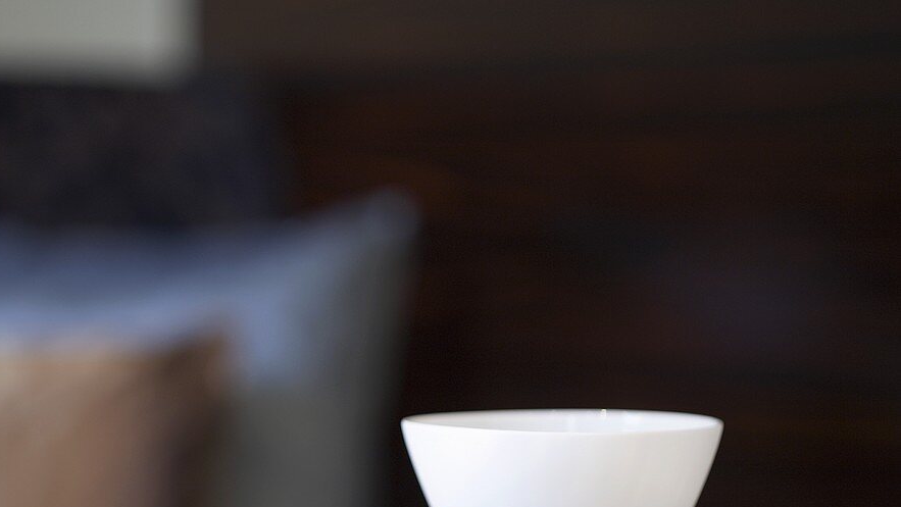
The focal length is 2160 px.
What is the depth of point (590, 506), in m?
0.74
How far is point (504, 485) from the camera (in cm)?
74.0
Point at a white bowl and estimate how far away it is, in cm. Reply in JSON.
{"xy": [566, 494], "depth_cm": 73.4}
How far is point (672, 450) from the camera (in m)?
0.74
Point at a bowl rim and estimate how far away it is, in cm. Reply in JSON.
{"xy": [604, 415], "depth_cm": 84.3}
